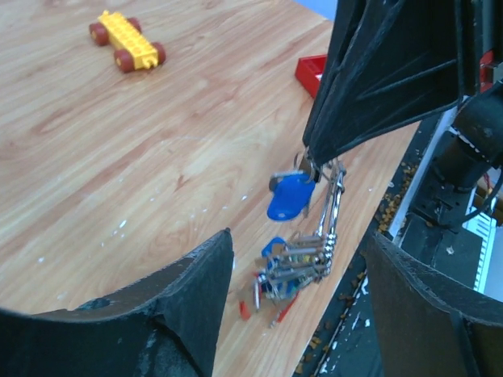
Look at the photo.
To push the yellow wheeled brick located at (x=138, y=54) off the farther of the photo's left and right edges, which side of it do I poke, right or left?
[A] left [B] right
[A]
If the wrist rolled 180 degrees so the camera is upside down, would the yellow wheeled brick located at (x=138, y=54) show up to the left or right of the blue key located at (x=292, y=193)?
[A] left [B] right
[B]
